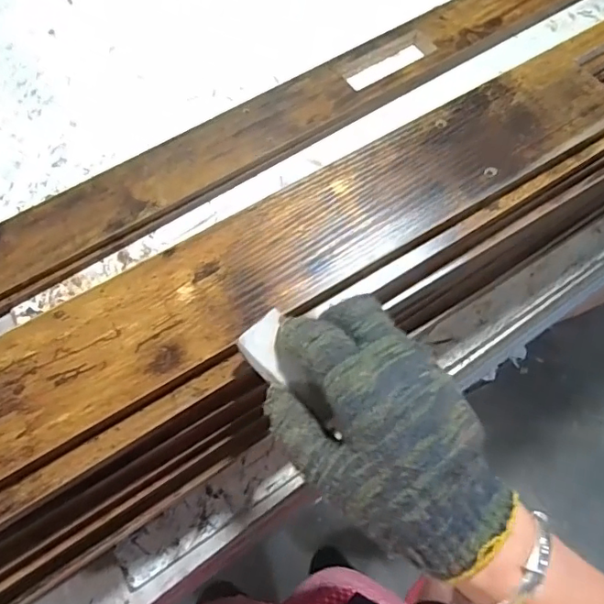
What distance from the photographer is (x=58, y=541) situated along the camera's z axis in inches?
13.38

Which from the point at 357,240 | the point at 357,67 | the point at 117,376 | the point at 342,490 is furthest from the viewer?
the point at 357,67

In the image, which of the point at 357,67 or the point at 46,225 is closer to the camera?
the point at 46,225

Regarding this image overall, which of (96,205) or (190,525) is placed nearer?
(190,525)

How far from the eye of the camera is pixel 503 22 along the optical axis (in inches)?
25.92

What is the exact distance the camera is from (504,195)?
1.195 ft

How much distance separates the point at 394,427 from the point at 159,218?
409 mm

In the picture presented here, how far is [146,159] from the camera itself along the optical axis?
57.8 centimetres

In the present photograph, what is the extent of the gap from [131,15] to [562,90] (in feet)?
2.02

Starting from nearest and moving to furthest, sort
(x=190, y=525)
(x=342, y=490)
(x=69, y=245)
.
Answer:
(x=342, y=490)
(x=190, y=525)
(x=69, y=245)

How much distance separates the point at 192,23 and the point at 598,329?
1.30 m

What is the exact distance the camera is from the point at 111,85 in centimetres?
66.9

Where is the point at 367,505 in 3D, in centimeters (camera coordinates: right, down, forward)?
(3.1, 9.5, 24.5)

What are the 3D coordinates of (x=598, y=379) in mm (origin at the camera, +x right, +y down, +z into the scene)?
(792, 207, 1380)

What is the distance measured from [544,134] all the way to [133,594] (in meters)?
0.49

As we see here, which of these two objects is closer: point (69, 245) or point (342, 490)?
point (342, 490)

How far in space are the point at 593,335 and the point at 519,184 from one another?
1255 mm

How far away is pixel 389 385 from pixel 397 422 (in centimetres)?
1.7

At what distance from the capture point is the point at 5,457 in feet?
0.96

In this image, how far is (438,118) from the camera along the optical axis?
0.39 meters

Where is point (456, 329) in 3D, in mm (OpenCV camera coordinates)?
(153, 27, 508)

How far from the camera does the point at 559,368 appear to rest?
1.40 metres

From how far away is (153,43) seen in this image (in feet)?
2.29
